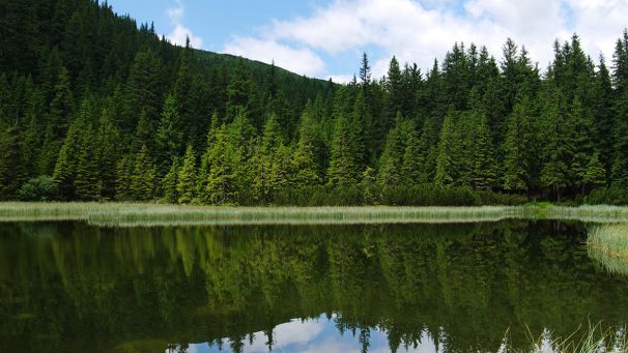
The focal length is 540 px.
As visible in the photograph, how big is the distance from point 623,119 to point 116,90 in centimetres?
6658

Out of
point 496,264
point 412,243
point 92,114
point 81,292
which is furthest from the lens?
point 92,114

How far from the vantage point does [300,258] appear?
19994 mm

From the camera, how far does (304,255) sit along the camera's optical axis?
2088cm

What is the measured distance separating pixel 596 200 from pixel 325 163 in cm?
2924

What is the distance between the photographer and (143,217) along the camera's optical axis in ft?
125

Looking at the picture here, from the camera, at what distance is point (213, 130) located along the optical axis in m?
64.8

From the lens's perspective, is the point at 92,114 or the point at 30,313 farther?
the point at 92,114

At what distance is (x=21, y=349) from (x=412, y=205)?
139ft

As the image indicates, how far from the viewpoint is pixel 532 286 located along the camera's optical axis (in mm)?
14607

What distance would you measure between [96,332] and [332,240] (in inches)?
655

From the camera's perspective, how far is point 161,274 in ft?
54.6

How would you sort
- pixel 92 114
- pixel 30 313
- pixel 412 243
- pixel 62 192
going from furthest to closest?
pixel 92 114, pixel 62 192, pixel 412 243, pixel 30 313

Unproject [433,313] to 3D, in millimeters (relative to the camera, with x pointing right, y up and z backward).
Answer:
(2600, -2968, -11591)

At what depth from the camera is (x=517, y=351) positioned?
8690mm

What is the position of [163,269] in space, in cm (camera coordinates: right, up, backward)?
(-486, -301, -1761)

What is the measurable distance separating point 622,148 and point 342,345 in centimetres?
6141

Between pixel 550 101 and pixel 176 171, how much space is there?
44358mm

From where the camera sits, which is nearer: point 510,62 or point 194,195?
point 194,195

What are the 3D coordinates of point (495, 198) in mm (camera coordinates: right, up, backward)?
(17922, -2145, -52310)

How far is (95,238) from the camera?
2670 cm

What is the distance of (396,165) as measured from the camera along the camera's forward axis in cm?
6019

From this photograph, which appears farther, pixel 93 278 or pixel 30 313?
pixel 93 278
